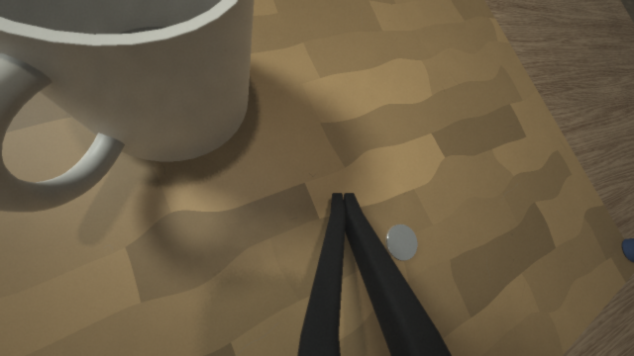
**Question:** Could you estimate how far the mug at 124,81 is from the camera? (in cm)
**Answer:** about 6.9 cm

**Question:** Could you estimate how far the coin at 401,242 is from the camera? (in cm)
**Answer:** about 15.9 cm

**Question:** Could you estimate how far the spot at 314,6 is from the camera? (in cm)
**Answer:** about 19.1 cm

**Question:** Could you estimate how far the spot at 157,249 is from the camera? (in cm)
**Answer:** about 12.1 cm

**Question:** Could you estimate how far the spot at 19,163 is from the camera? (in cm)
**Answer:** about 11.4 cm

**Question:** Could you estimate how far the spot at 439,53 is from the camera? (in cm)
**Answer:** about 22.0 cm

